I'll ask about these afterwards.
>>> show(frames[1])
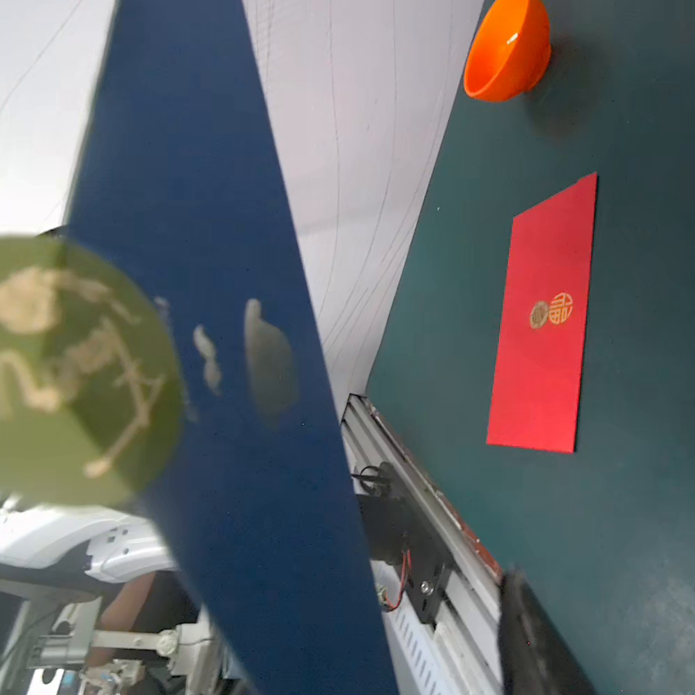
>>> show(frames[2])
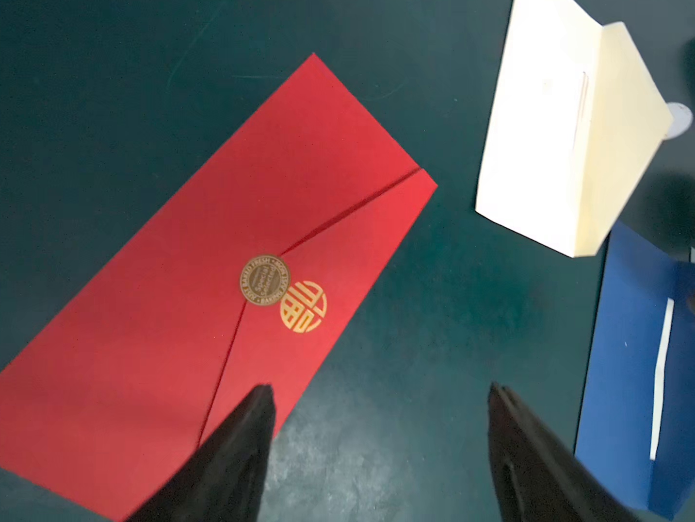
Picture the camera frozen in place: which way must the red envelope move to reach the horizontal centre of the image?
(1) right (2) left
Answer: 1
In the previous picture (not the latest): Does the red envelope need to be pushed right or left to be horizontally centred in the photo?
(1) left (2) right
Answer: 1
